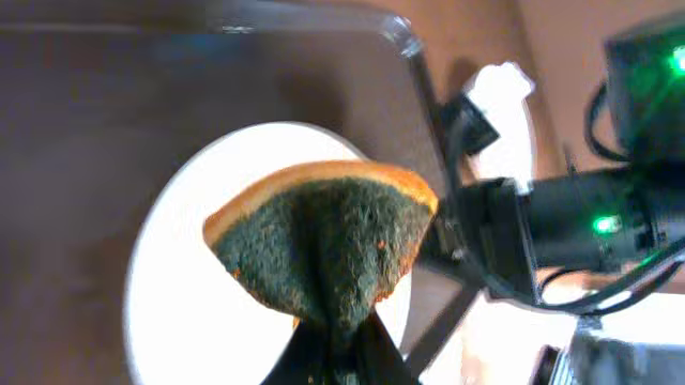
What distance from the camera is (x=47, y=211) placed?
0.146 m

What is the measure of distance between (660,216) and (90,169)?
280mm

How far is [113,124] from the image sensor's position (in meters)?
0.169

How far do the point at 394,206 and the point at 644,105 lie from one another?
15.9 cm

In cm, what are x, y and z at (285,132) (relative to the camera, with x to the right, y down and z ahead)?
(-3.9, -4.1, 23.0)

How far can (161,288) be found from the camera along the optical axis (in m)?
0.170

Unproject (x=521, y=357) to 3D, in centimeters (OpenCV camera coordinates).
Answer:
(22.9, 21.2, 44.4)

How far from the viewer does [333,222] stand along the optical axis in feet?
0.255

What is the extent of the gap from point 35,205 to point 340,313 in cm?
14.8

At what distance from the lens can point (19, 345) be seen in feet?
0.443

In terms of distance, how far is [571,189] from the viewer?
0.649 feet

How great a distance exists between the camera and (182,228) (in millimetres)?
180

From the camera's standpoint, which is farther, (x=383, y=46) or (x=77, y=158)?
(x=383, y=46)

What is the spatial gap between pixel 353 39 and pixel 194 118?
17.2 centimetres

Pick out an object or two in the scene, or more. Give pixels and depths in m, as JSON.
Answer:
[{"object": "sponge", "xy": [322, 246], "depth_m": 0.077}]

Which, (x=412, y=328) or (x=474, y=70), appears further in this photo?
(x=474, y=70)

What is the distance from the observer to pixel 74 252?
0.494 feet

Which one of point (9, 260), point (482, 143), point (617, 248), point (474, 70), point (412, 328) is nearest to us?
point (9, 260)
